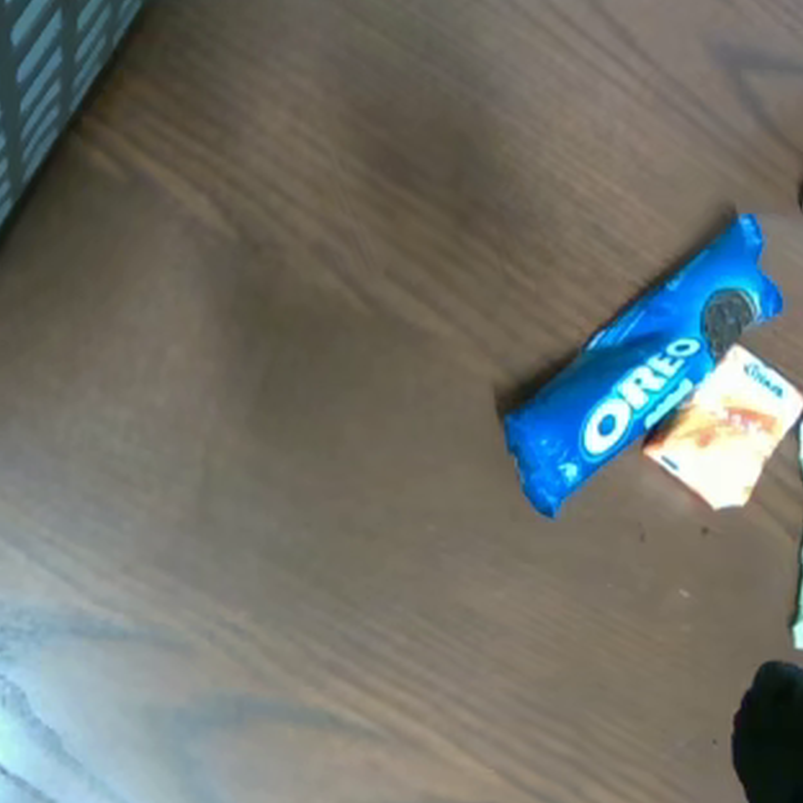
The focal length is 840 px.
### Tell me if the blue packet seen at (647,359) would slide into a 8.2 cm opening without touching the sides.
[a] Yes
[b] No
a

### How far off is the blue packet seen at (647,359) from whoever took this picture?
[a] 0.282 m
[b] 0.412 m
b

